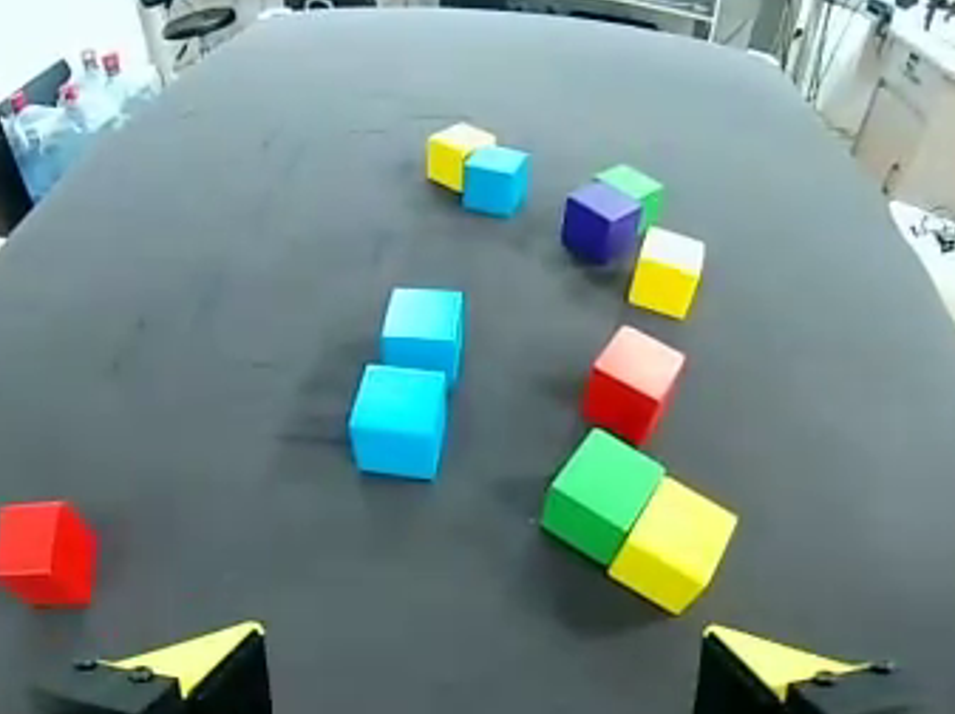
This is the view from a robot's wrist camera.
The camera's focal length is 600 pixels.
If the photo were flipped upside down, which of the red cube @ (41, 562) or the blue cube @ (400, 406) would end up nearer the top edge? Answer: The red cube.
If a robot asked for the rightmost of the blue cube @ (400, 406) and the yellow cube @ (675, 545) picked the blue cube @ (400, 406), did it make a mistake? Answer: Yes.
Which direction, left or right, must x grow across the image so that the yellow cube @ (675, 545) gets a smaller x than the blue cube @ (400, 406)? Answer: Left.
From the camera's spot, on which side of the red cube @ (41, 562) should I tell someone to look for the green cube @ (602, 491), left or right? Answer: Right.
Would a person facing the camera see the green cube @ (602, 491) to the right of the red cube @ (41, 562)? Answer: No.
